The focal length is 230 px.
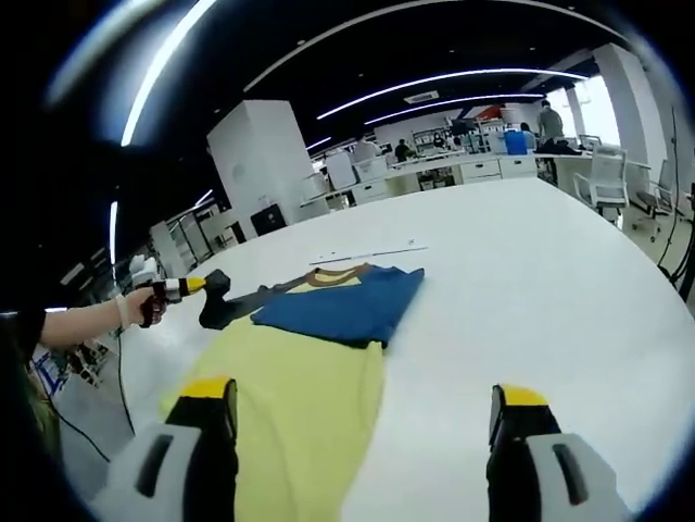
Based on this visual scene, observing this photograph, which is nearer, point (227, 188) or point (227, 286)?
point (227, 286)

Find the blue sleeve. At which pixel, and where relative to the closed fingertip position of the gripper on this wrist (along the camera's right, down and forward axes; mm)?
(343, 305), offset (-36, -15, 208)

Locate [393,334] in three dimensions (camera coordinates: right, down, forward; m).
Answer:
(0.039, 0.066, 0.261)

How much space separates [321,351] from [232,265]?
87.6 cm

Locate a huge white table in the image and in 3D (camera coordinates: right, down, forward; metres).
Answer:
[522,283], at (0.214, 0.008, 0.248)

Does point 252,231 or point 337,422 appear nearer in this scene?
point 337,422

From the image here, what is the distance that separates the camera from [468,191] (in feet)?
2.443

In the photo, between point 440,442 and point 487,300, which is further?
point 487,300

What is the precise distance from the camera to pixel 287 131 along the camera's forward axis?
8.946 feet

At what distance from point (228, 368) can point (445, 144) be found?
20.747ft

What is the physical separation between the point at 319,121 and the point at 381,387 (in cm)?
600.9

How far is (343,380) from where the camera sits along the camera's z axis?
219 millimetres

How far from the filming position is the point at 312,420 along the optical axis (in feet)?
0.600

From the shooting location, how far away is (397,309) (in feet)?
0.922

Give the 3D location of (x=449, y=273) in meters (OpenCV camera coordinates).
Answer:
(0.135, -0.006, 0.332)

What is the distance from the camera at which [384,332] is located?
0.248 meters

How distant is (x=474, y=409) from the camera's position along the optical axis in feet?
0.478

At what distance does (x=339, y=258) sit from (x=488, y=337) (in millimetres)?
396

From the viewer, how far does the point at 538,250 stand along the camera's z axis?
0.961ft

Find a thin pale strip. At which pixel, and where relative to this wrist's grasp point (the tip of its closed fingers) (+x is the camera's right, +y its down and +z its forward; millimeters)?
[364, 256], offset (-3, -102, 370)
